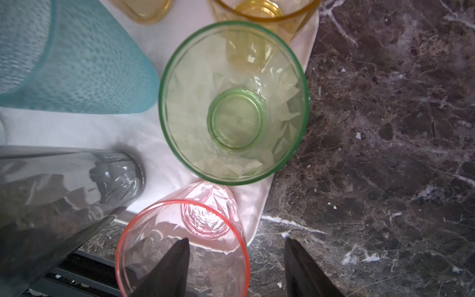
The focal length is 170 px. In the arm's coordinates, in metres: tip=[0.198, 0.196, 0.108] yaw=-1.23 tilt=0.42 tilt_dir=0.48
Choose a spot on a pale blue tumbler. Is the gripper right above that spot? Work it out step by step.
Pale blue tumbler: at (75, 65)
Spot straight below the gripper: (238, 196)
Offset right in the image ≈ -0.077 m
Offset up in the image ≈ 0.092 m
Image right, in the arm's axes = (cos(yaw), sin(yaw)) = (cos(-1.23), sin(-1.23)) = (0.334, -0.942)
Image up, in the arm's axes = (-sin(yaw), cos(yaw)) = (0.942, 0.334)
Move = offset right × image right + offset up × image up = -0.077 × (0.334, -0.942) + 0.092 × (0.942, 0.334) = (0.061, 0.103) m
New position = tip + move = (0.198, 0.196) + (0.061, 0.103) = (0.259, 0.299) m
Distance to move = √(0.061² + 0.103²) = 0.120 m
Lined up (within 0.02 m)? 0.120 ≥ 0.02, so no
